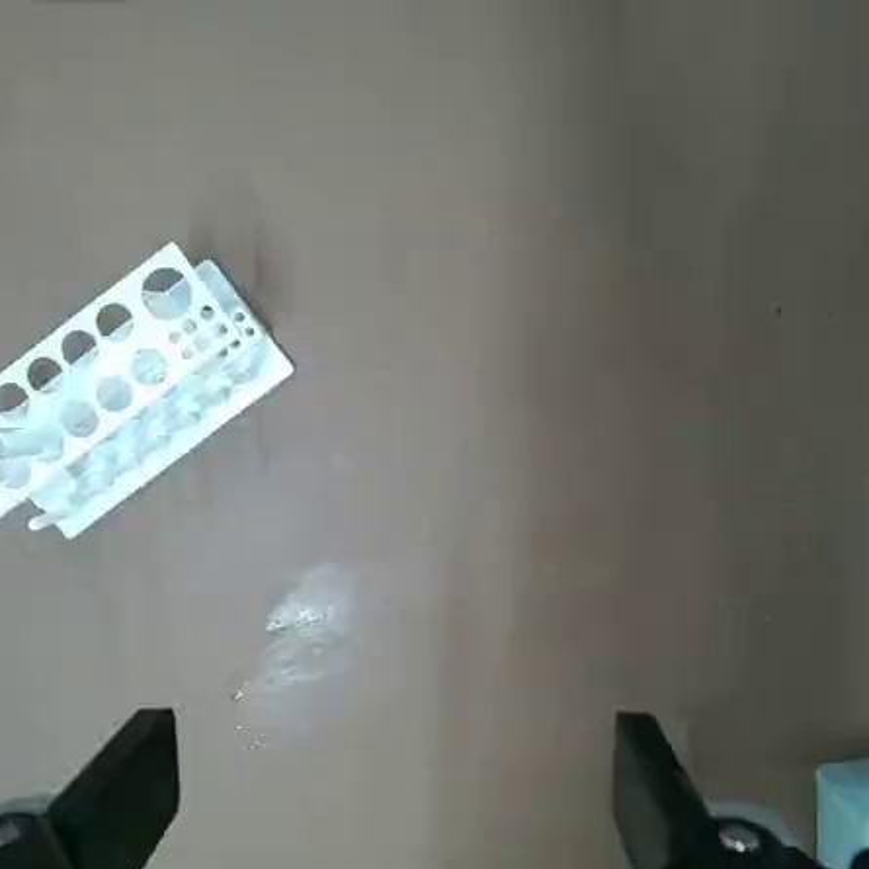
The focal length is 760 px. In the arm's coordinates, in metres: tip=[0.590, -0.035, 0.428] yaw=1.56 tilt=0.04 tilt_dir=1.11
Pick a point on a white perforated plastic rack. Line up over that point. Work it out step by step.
White perforated plastic rack: pixel (166, 356)
Going straight down, the gripper lands at: (420, 465)
Offset right in the image ≈ -0.155 m
Offset up in the image ≈ 0.081 m
Image right, in the arm's axes = (cos(yaw), sin(yaw)) = (cos(1.56), sin(1.56)) = (0.011, 1.000)
Image up, in the arm's axes = (-sin(yaw), cos(yaw)) = (-1.000, 0.011)
Move = offset right · image right + offset up · image up = -0.155 · (0.011, 1.000) + 0.081 · (-1.000, 0.011) = (-0.083, -0.154) m
New position = tip + move = (0.590, -0.035) + (-0.083, -0.154) = (0.507, -0.189) m
Length of the move = √((-0.083)² + (-0.154)²) = 0.175 m
Lined up to begin with (within 0.02 m)? 0.175 ≥ 0.02, so no
